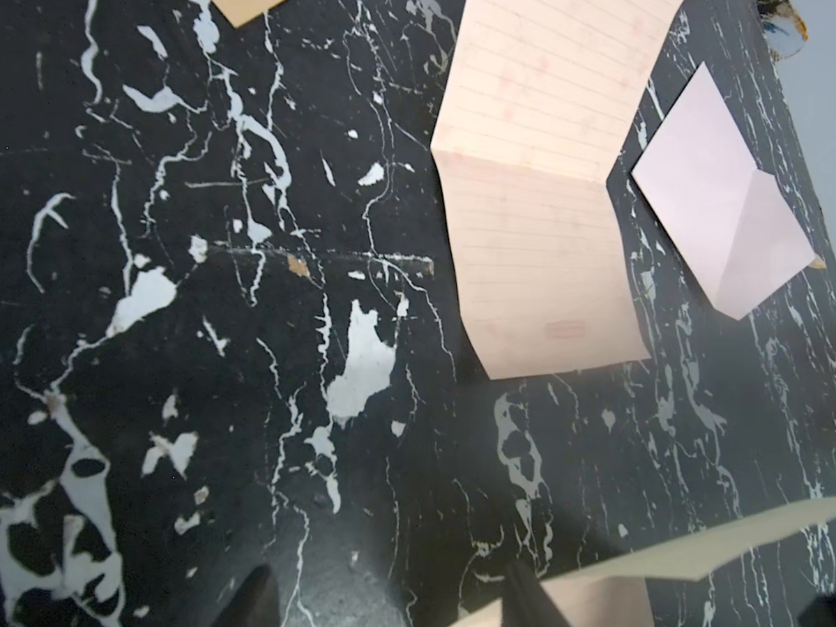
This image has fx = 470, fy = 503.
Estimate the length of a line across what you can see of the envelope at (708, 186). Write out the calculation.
Actual size ≈ 14.7 cm
Edge pixels: (666, 117), (772, 291)
Size in the image = √((772 − 666)² + (291 − 117)²) = 204 px
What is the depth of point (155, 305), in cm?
13.7
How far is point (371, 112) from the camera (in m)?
0.198
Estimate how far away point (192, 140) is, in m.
0.154
